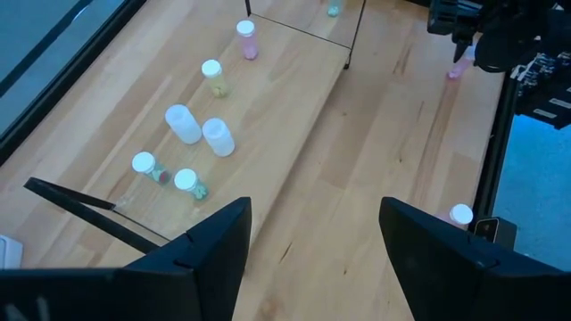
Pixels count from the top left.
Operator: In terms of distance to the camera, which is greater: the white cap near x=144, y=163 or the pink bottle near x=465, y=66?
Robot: pink bottle
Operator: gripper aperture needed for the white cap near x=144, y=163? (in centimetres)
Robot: 2.8
